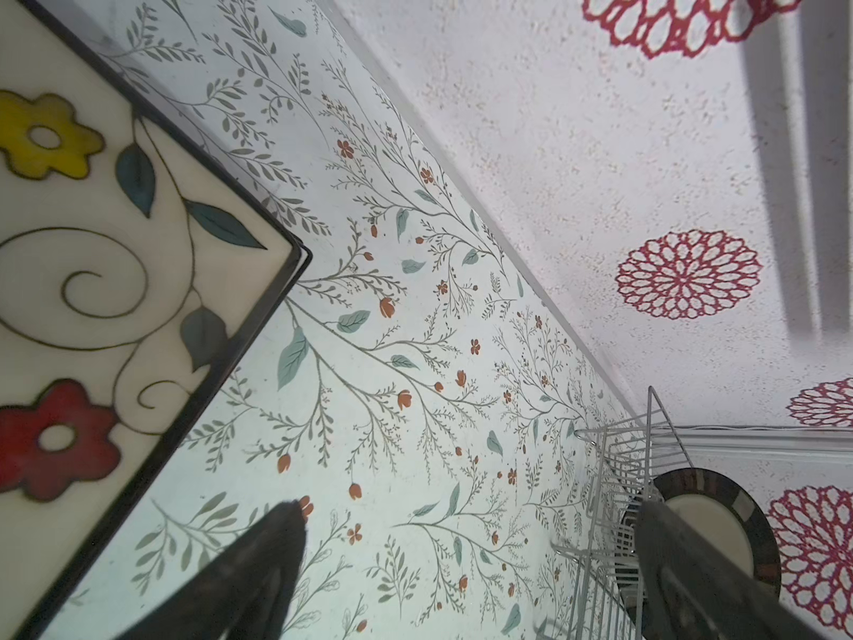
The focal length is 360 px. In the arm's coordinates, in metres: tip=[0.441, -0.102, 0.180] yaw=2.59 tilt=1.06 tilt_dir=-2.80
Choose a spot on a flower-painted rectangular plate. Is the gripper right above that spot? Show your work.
Flower-painted rectangular plate: at (99, 278)
Where the gripper would land: (234, 475)
Offset right in the picture ~ -0.074 m
Offset up in the picture ~ 0.082 m
Picture right, in the arm's axes = (cos(yaw), sin(yaw)) = (cos(2.59), sin(2.59)) = (-0.852, 0.524)
Picture up, in the arm's axes = (-sin(yaw), cos(yaw)) = (-0.524, -0.852)
Move = offset right * picture right + offset up * picture up = -0.074 * (-0.852, 0.524) + 0.082 * (-0.524, -0.852) = (0.020, -0.109) m
New position = tip + move = (0.441, -0.102) + (0.020, -0.109) = (0.461, -0.211) m
Distance to move = sqrt(0.020**2 + (-0.109)**2) = 0.111 m
Lined up (within 0.02 m)? 0.111 >= 0.02, so no
